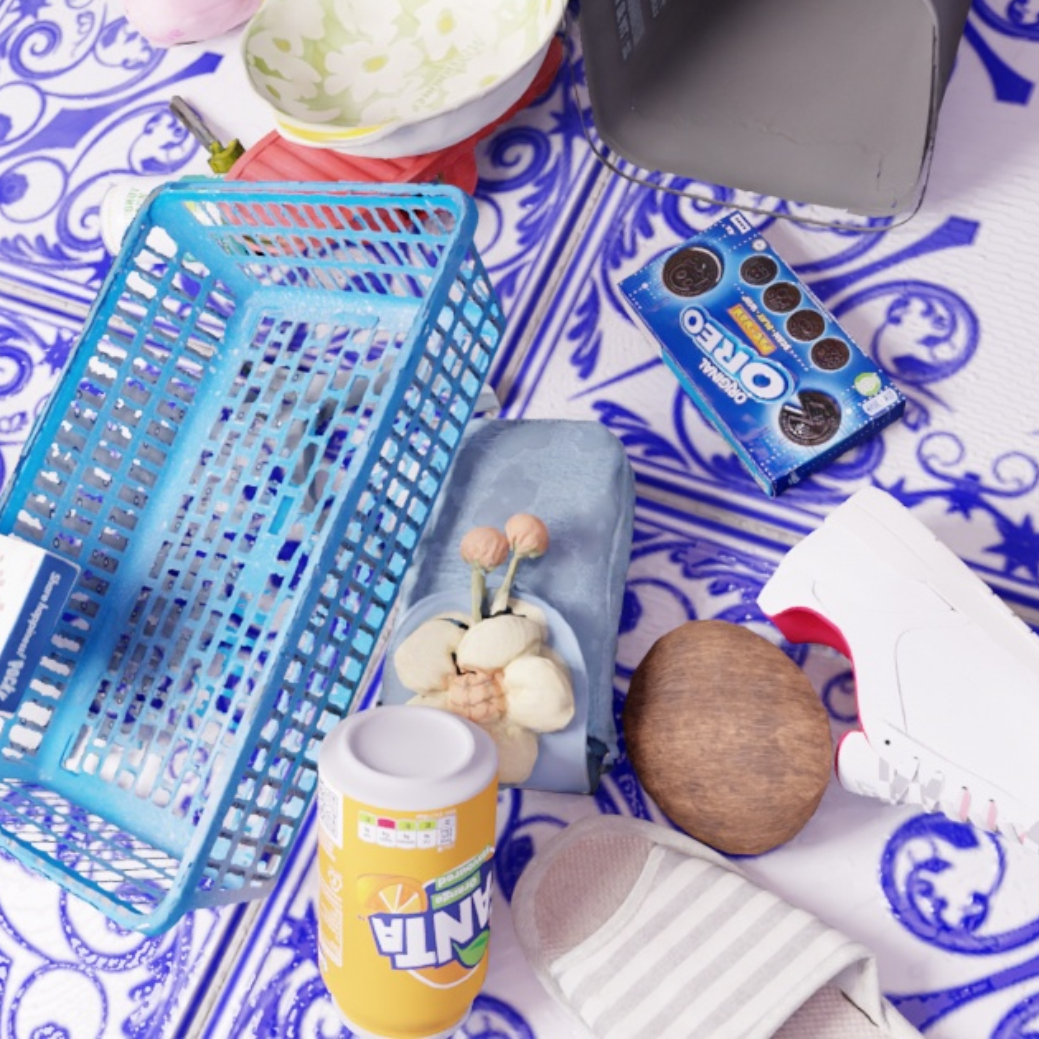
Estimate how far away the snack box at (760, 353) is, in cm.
81.5
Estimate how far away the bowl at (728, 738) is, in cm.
70.8
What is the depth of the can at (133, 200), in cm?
94.7
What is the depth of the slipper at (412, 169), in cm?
92.2
